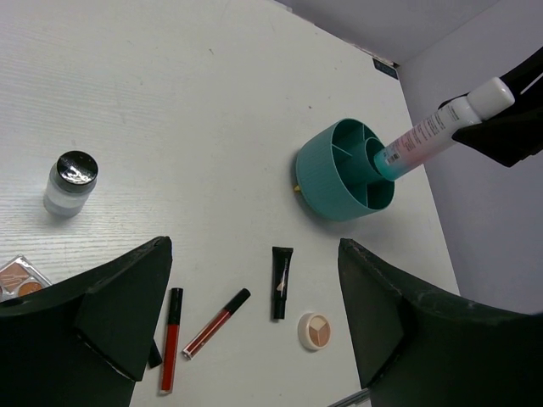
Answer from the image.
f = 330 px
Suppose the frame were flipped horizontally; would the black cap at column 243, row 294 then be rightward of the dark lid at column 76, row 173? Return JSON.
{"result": "no"}
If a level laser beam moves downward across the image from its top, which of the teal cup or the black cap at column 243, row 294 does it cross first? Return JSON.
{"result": "the teal cup"}
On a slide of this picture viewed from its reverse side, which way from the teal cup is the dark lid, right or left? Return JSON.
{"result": "right"}
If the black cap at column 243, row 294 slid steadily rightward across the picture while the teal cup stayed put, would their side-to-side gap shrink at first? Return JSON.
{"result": "yes"}
